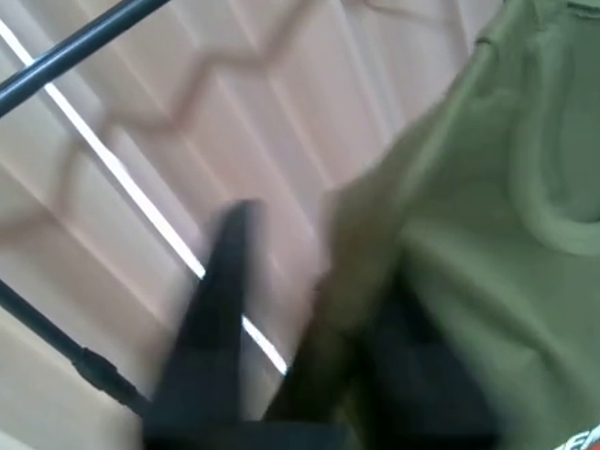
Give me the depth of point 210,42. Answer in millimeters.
~576 millimeters
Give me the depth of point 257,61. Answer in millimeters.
~631 millimeters
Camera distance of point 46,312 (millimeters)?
~593 millimeters
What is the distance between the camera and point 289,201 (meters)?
~0.765 meters
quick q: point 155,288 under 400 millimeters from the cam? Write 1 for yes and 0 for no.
0
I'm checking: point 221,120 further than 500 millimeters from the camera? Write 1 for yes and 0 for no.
1
